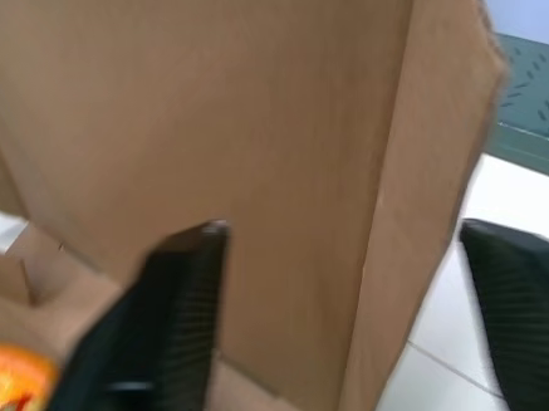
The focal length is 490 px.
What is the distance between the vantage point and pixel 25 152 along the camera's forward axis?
245mm

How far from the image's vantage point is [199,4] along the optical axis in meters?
0.11

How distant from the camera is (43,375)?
0.23 metres

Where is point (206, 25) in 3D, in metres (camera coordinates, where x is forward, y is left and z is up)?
(0.113, 0.016, 0.041)

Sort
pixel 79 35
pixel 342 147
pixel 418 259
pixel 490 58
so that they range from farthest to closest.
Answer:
1. pixel 79 35
2. pixel 342 147
3. pixel 418 259
4. pixel 490 58

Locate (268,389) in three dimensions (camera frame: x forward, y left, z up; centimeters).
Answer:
(22.2, 0.3, -8.2)

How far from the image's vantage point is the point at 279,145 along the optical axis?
121 millimetres

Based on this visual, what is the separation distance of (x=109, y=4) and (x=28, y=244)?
0.722 ft

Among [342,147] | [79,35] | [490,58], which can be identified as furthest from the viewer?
[79,35]

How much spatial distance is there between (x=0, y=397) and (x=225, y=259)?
0.597ft

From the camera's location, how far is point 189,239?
0.10 meters

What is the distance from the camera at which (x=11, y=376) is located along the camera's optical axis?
234mm

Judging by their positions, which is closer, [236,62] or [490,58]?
[490,58]

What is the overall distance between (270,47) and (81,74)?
0.08 meters

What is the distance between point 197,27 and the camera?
0.377 ft

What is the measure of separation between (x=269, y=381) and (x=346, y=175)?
136mm

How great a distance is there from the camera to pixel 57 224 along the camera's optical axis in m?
0.28

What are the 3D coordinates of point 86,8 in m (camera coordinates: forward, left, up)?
(0.136, 0.052, 0.054)

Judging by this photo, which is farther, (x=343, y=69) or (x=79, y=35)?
(x=79, y=35)

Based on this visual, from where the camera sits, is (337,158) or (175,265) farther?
(337,158)

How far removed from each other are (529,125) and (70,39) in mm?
304

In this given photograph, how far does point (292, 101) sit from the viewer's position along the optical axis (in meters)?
0.11

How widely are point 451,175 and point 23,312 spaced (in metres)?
0.27
